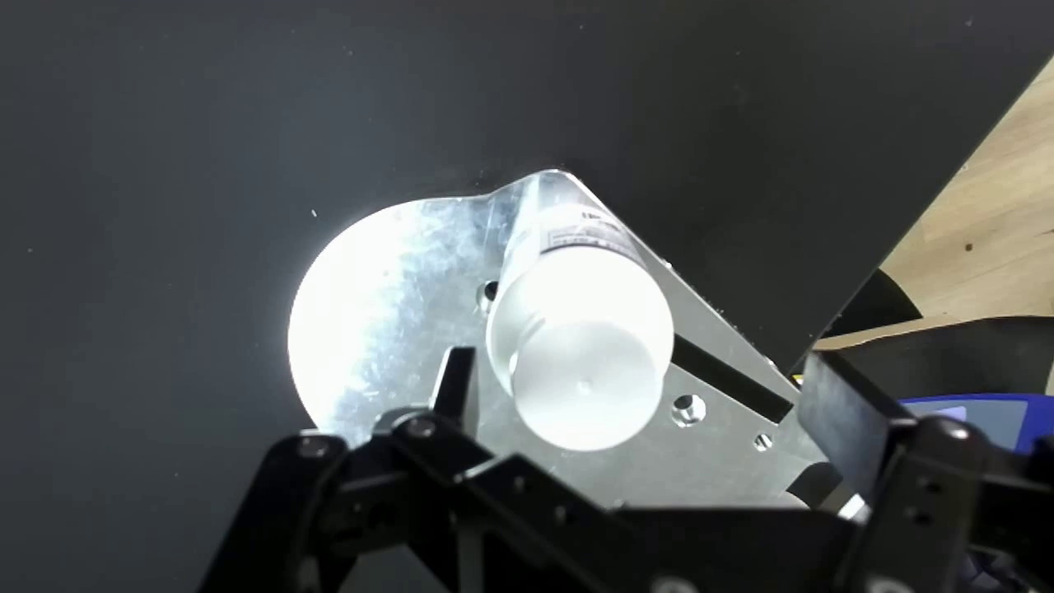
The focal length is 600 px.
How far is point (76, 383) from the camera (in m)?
0.294
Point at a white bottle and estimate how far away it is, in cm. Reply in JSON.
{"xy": [580, 324], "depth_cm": 15.7}
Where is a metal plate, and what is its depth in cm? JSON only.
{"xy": [385, 307], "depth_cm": 25.6}
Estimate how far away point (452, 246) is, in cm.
24.6
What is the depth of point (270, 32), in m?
0.240
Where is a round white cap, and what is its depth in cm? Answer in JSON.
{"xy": [587, 377], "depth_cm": 15.6}
